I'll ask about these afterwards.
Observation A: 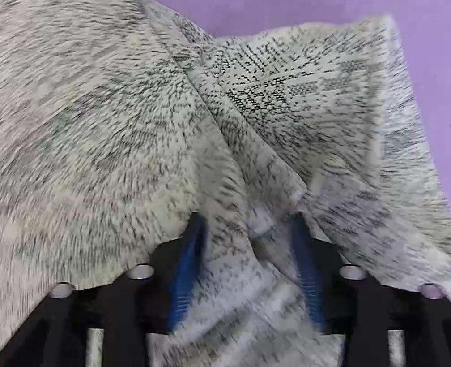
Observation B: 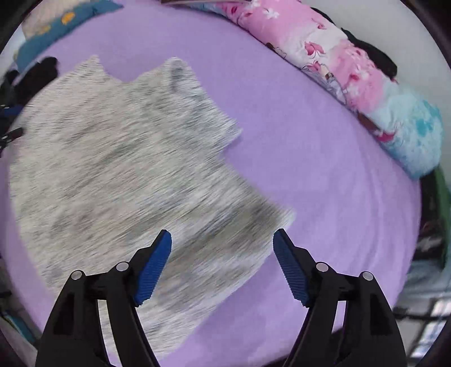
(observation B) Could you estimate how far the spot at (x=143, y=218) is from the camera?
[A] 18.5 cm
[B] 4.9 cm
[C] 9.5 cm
[A]
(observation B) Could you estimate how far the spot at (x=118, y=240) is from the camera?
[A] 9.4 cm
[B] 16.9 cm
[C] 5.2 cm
[B]
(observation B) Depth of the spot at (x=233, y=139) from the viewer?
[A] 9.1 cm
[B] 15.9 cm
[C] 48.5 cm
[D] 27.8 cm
[D]
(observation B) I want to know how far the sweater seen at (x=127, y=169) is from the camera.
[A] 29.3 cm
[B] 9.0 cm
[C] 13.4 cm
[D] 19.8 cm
[D]
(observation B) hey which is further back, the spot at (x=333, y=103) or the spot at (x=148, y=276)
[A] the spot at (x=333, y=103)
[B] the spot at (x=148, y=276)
[A]
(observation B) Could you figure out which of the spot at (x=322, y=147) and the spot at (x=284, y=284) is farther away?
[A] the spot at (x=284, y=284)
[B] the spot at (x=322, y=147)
[B]
